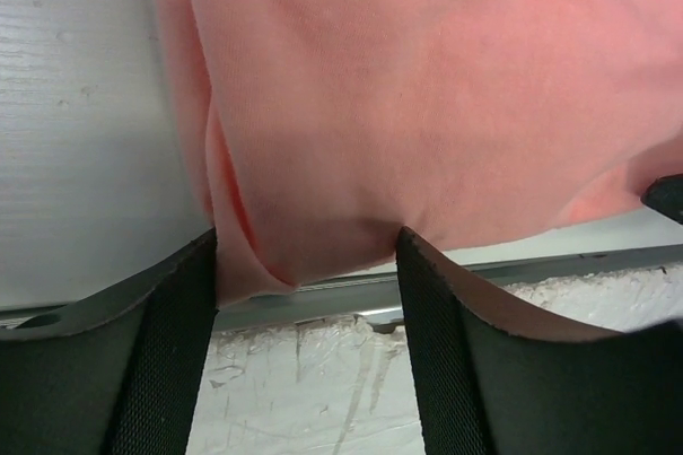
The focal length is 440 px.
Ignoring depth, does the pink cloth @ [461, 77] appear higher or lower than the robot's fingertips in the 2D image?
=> higher
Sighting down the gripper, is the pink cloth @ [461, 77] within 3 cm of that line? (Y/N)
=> N
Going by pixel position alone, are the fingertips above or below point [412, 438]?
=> above
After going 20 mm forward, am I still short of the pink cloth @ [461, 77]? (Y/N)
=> Y
